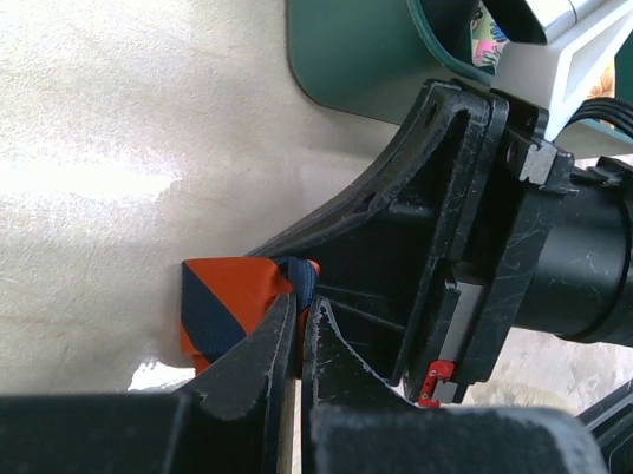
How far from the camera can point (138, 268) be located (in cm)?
17.4

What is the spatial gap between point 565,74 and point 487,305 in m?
0.067

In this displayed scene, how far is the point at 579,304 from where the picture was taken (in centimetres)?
14.0

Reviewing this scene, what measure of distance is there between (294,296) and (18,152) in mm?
102

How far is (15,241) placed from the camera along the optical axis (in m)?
0.150

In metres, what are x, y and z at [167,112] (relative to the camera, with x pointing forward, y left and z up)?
(0.183, 0.059, 0.050)

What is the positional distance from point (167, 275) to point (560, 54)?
15.1cm

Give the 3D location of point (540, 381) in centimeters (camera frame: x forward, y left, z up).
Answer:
(36.6, -18.1, -11.7)

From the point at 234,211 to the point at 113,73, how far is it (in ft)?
0.230

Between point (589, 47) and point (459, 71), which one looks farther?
point (459, 71)

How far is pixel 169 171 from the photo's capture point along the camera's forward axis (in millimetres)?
183

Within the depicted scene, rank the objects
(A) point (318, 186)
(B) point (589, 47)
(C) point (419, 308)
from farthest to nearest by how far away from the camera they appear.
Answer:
1. (A) point (318, 186)
2. (C) point (419, 308)
3. (B) point (589, 47)

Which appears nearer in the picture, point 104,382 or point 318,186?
point 104,382

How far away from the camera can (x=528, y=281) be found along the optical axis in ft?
0.419

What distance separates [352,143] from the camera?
247 mm

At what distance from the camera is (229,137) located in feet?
0.657

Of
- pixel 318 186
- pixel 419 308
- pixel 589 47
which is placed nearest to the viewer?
pixel 589 47

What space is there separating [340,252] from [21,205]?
10.5 centimetres

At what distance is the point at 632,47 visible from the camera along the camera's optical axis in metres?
0.352

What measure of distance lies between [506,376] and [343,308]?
23.2 centimetres

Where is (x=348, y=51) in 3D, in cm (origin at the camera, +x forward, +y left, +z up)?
(18.4, -1.3, 7.5)

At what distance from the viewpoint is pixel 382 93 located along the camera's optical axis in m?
0.195
